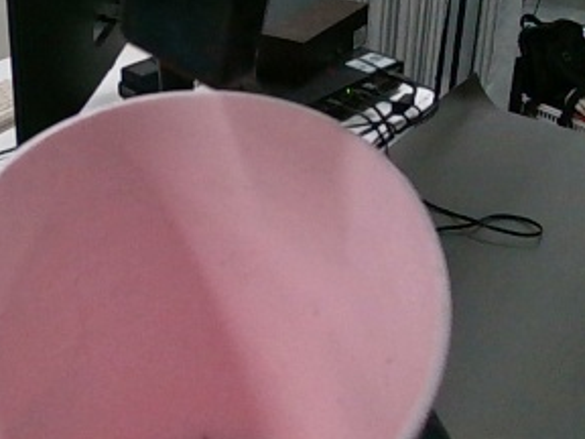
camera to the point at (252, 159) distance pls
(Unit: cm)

14.1

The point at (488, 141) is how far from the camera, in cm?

110.9

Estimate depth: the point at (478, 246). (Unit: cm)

89.0

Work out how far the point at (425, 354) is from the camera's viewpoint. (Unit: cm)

11.7

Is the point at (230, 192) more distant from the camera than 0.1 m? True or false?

true

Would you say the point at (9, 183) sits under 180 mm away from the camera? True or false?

true

